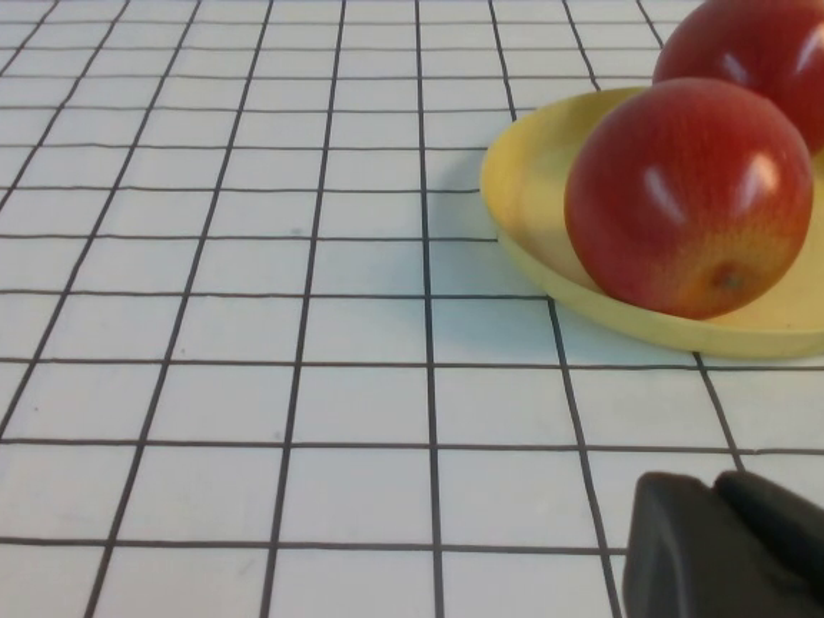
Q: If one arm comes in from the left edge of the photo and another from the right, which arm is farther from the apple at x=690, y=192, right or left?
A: left
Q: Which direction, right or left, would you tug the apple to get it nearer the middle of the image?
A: left
